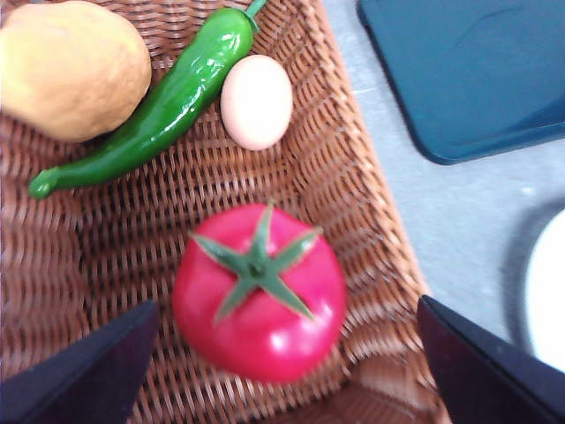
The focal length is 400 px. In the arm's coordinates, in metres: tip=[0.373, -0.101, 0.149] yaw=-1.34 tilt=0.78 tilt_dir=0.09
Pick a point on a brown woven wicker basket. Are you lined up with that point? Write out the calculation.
Brown woven wicker basket: at (353, 189)
Spot straight below the gripper: (276, 328)
Gap right in the picture ≈ 0.043 m
Gap up in the picture ≈ 0.076 m
Picture right, in the arm's axes = (cos(yaw), sin(yaw)) = (cos(-1.34), sin(-1.34)) = (0.229, -0.973)
Picture up, in the arm's axes = (-sin(yaw), cos(yaw)) = (0.973, 0.229)
Move = gap right × picture right + gap up × picture up = 0.043 × (0.229, -0.973) + 0.076 × (0.973, 0.229) = (0.084, -0.024) m
Goal = tip + move = (0.373, -0.101) + (0.084, -0.024) = (0.457, -0.125) m
Length of the move = √(0.084² + (-0.024)²) = 0.087 m
Lined up (within 0.02 m)? 0.087 ≥ 0.02, so no
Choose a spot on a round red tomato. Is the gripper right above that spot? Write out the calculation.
Round red tomato: at (258, 296)
Spot straight below the gripper: (276, 328)
Gap right in the picture ≈ -0.008 m
Gap up in the picture ≈ 0.012 m
Picture right, in the arm's axes = (cos(yaw), sin(yaw)) = (cos(-1.34), sin(-1.34)) = (0.229, -0.973)
Picture up, in the arm's axes = (-sin(yaw), cos(yaw)) = (0.973, 0.229)
Move = gap right × picture right + gap up × picture up = -0.008 × (0.229, -0.973) + 0.012 × (0.973, 0.229) = (0.010, 0.011) m
Goal = tip + move = (0.373, -0.101) + (0.010, 0.011) = (0.383, -0.090) m
Length of the move = √(0.010² + 0.011²) = 0.015 m
Lined up (within 0.02 m)? 0.015 < 0.02, so yes
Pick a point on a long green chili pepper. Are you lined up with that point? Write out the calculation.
Long green chili pepper: at (154, 109)
Spot straight below the gripper: (276, 328)
Gap right in the picture ≈ -0.070 m
Gap up in the picture ≈ 0.126 m
Picture right, in the arm's axes = (cos(yaw), sin(yaw)) = (cos(-1.34), sin(-1.34)) = (0.229, -0.973)
Picture up, in the arm's axes = (-sin(yaw), cos(yaw)) = (0.973, 0.229)
Move = gap right × picture right + gap up × picture up = -0.070 × (0.229, -0.973) + 0.126 × (0.973, 0.229) = (0.107, 0.097) m
Goal = tip + move = (0.373, -0.101) + (0.107, 0.097) = (0.480, -0.004) m
Length of the move = √(0.107² + 0.097²) = 0.144 m
Lined up (within 0.02 m)? 0.144 ≥ 0.02, so no
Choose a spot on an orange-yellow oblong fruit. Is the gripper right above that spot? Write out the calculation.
Orange-yellow oblong fruit: at (71, 66)
Spot straight below the gripper: (276, 328)
Gap right in the picture ≈ -0.097 m
Gap up in the picture ≈ 0.114 m
Picture right, in the arm's axes = (cos(yaw), sin(yaw)) = (cos(-1.34), sin(-1.34)) = (0.229, -0.973)
Picture up, in the arm's axes = (-sin(yaw), cos(yaw)) = (0.973, 0.229)
Move = gap right × picture right + gap up × picture up = -0.097 × (0.229, -0.973) + 0.114 × (0.973, 0.229) = (0.089, 0.120) m
Goal = tip + move = (0.373, -0.101) + (0.089, 0.120) = (0.462, 0.019) m
Length of the move = √(0.089² + 0.120²) = 0.149 m
Lined up (within 0.02 m)? 0.149 ≥ 0.02, so no
